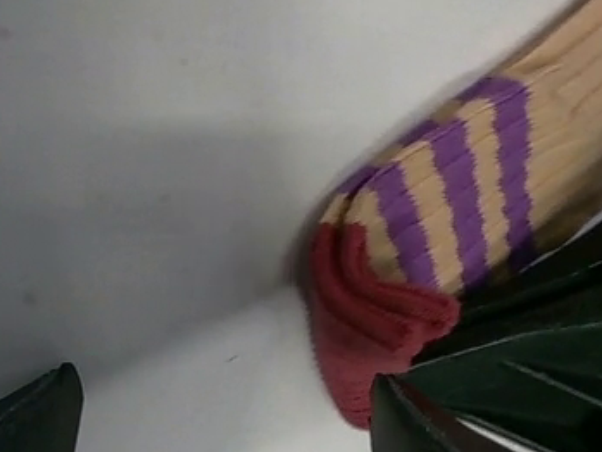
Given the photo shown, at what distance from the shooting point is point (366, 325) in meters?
0.17

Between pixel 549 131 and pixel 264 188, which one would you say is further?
pixel 549 131

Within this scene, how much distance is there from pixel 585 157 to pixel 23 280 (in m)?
0.18

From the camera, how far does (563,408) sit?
21.0 centimetres

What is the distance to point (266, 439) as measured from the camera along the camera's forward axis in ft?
0.66

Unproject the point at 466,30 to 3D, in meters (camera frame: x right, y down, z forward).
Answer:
(0.041, -0.049, 0.180)

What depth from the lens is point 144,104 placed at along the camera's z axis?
130 mm

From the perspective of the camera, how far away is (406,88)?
17.5 centimetres

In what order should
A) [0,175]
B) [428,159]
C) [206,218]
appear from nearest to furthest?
[0,175], [206,218], [428,159]

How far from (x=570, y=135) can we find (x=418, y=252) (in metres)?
0.06

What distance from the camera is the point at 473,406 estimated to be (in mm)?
206

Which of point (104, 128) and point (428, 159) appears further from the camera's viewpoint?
point (428, 159)

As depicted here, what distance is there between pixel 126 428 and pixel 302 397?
0.199 ft

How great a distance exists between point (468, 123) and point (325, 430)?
0.351 ft

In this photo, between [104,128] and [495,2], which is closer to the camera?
[104,128]

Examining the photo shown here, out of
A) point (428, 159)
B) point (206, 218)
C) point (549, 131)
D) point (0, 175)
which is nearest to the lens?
point (0, 175)

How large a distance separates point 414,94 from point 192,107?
0.07 meters

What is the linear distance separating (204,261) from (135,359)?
0.03 m

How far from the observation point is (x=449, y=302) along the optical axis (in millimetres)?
177

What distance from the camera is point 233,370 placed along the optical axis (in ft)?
0.59

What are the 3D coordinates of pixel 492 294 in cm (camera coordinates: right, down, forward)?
(5.6, 2.0, 20.4)

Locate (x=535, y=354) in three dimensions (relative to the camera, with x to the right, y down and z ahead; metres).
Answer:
(0.067, 0.037, 0.196)

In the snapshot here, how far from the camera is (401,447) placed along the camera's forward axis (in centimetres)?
11.5
